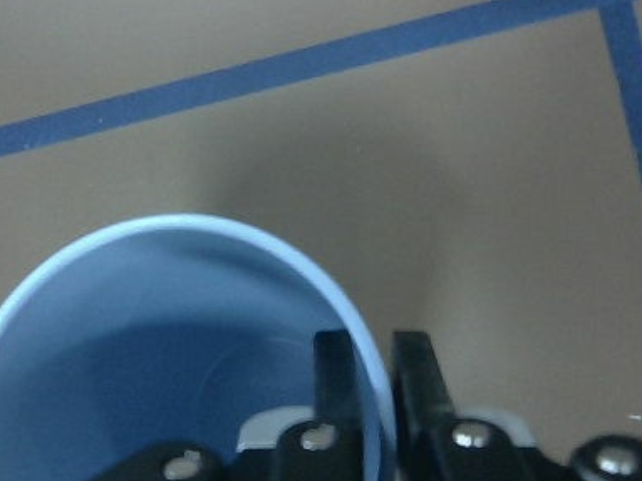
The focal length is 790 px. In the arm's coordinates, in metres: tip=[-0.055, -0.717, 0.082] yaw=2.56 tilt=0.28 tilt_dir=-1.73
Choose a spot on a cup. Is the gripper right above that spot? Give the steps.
Cup: pixel (166, 327)
Spot straight below the gripper: (373, 385)
Offset right in the image ~ -0.055 m
Offset up in the image ~ 0.007 m
Image right, in the arm's axes = (cos(yaw), sin(yaw)) = (cos(2.56), sin(2.56)) = (-0.836, 0.549)
Image up, in the arm's axes = (-sin(yaw), cos(yaw)) = (-0.549, -0.836)
Move = offset right * image right + offset up * image up = -0.055 * (-0.836, 0.549) + 0.007 * (-0.549, -0.836) = (0.042, -0.036) m
Target = tip + move = (-0.055, -0.717) + (0.042, -0.036) = (-0.013, -0.753) m
Length of the move = sqrt(0.042**2 + (-0.036)**2) = 0.055 m
Lined up (within 0.02 m)? 0.055 >= 0.02, so no
